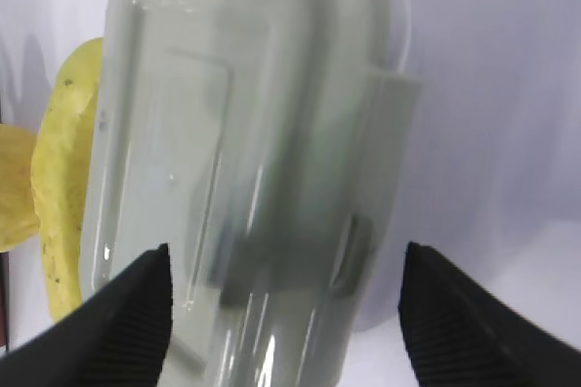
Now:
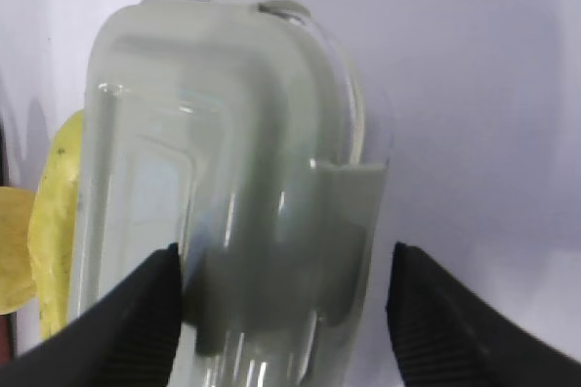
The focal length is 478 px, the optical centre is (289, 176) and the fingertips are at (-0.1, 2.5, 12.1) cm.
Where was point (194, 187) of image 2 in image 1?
[230, 102]
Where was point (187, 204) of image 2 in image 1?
[222, 122]
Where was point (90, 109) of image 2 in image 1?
[114, 25]
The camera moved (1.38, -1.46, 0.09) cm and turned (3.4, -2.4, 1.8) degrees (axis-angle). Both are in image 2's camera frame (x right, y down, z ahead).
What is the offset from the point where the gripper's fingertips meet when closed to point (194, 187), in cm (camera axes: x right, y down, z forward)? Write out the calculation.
Match in image 1: (230, 102)
Lens distortion: small
Corrected for the turn = (230, 102) rotated by (-3.4, 2.4, -1.8) degrees = (249, 133)
Disparity in x = 249 - 194 = 55 px
Pixels from centre = 249 - 289 = -40 px
Depth = (focal length × move right - pixels from centre × move ahead) / disparity = (478 × 1.38 - (-40) × 0.09) / 55 = (659.64 - (-3.6)) / 55 = 663.24 / 55 = 12.1 cm
Right of the camera = (x - centre x) × depth / focal length = (194 - 289) × 12.1 / 478 = -2.4 cm
Down from the camera = (y - centre y) × depth / focal length = (187 - 176) × 12.1 / 478 = 0.3 cm
From the fingertips = (right, down, depth) - fingertips = (-2.4, 0.3, 12.1) - (-0.1, 2.5, 12.1) = (-2.3, -2.2, 0.0) cm
Between the fingers? no
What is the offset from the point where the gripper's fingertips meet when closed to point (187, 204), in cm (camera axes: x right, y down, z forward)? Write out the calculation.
Match in image 1: (222, 122)
Lens distortion: small
Corrected for the turn = (222, 122) rotated by (-3.4, 2.4, -1.8) degrees = (241, 153)
Disparity in x = 241 - 187 = 54 px
Pixels from centre = 241 - 289 = -48 px
Depth = (focal length × move right - pixels from centre × move ahead) / disparity = (478 × 1.38 - (-48) × 0.09) / 54 = (659.64 - (-4.32)) / 54 = 663.96 / 54 = 12.3 cm
Right of the camera = (x - centre x) × depth / focal length = (187 - 289) × 12.3 / 478 = -2.6 cm
Down from the camera = (y - centre y) × depth / focal length = (204 - 176) × 12.3 / 478 = 0.7 cm
From the fingertips = (right, down, depth) - fingertips = (-2.6, 0.7, 12.3) - (-0.1, 2.5, 12.1) = (-2.5, -1.8, 0.2) cm
Between the fingers? maybe
